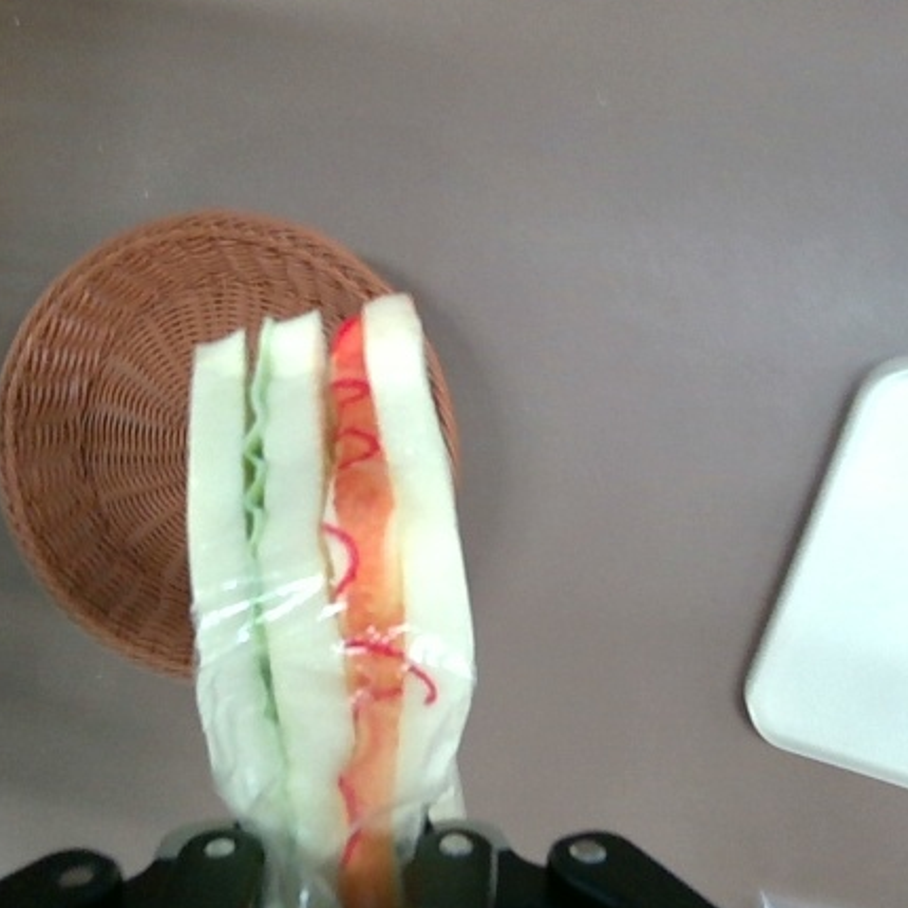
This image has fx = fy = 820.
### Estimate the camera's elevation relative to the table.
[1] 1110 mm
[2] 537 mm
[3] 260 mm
2

